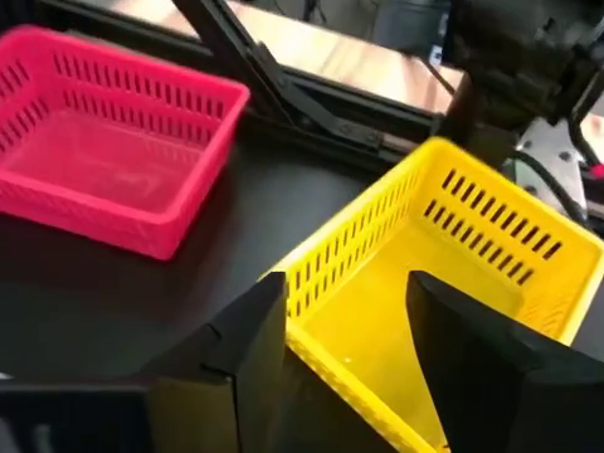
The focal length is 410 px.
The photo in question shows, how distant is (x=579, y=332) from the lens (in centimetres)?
23.6

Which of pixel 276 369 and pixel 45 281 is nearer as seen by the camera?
pixel 276 369

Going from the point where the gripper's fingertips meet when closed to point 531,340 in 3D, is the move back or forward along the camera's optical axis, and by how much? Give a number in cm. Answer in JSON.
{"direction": "back", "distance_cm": 4.0}

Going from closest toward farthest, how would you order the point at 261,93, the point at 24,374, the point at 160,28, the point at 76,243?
the point at 24,374, the point at 76,243, the point at 261,93, the point at 160,28

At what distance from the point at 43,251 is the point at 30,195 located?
43mm

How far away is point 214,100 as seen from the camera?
0.860 feet

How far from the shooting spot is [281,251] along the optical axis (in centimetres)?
25.0

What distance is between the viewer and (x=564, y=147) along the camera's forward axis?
29.4cm

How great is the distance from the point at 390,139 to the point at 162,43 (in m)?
0.207

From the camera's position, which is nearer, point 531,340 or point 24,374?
point 531,340

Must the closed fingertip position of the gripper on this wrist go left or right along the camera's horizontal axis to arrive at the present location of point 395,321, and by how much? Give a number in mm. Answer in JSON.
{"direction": "right", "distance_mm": 38}

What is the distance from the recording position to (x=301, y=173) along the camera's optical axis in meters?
0.292

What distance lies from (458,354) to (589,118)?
16.08 inches

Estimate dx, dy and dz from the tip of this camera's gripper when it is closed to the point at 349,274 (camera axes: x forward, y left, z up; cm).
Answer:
(12.8, -1.2, -0.9)

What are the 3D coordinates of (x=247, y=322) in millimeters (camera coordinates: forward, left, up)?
(76, 10, -18)

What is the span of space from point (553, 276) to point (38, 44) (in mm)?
341

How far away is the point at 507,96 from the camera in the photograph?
0.228 m

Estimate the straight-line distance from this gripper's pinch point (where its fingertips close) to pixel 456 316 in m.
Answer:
0.033

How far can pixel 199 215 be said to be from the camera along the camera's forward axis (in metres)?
0.259

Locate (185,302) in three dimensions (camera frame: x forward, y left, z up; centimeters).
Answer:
(22.3, 6.2, -4.1)

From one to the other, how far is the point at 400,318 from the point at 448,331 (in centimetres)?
15.2

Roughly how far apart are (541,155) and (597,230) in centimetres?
6.4

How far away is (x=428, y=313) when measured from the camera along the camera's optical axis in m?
0.092

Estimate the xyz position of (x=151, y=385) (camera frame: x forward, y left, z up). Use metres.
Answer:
(0.036, 0.013, -0.014)

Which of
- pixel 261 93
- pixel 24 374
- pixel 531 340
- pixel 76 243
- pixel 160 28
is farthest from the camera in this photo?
pixel 160 28

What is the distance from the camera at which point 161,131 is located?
29.0 centimetres

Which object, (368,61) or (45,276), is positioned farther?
(368,61)
